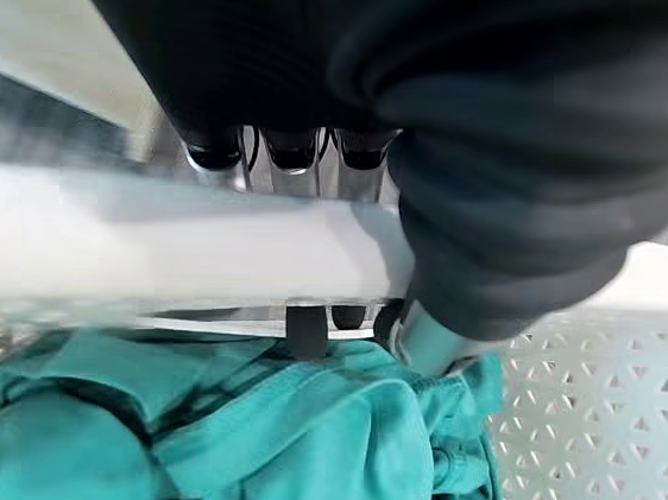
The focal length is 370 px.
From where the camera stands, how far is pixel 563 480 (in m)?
0.17

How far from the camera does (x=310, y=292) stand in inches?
3.60

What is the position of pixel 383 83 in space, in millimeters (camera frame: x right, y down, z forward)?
(6, -21, 49)

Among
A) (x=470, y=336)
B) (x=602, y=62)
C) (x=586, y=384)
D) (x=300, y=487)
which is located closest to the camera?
(x=602, y=62)

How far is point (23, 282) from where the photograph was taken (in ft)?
0.22

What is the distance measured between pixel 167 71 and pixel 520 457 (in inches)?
8.59

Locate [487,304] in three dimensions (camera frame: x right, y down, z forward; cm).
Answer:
(2.8, 1.0, 6.8)

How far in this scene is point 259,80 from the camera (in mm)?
68

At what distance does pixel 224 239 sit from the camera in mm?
82

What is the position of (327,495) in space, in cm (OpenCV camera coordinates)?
(-0.2, 8.1, 11.6)

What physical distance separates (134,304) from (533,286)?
0.08 meters

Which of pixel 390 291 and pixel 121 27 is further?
pixel 390 291

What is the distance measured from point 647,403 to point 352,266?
0.14m

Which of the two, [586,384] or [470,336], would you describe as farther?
[586,384]

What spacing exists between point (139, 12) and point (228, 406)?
0.11m

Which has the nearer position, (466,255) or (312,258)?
(466,255)

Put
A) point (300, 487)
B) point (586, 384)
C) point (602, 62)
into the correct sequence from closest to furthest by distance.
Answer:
point (602, 62), point (300, 487), point (586, 384)

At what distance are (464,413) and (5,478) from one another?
176 millimetres

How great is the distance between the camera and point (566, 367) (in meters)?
0.17

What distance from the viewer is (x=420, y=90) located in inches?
1.67

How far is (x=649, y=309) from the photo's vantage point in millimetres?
125

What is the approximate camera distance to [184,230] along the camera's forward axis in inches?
3.06

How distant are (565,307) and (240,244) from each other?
0.07 metres
